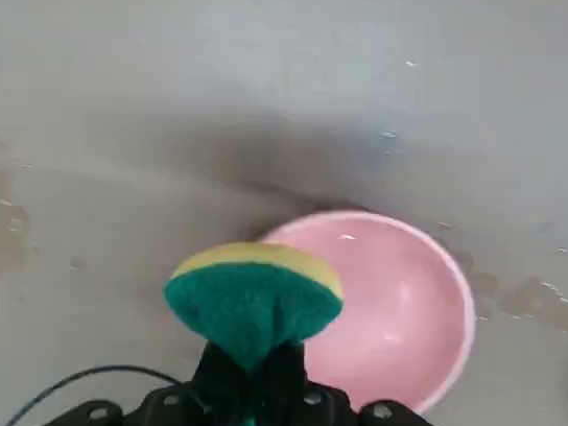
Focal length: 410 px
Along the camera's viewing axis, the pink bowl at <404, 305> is 25.0 cm out.
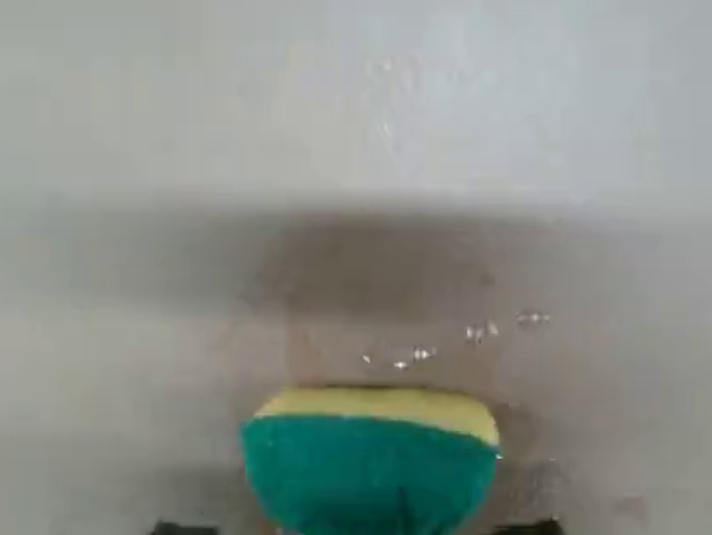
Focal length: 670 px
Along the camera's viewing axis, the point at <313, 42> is 19.0 cm out.
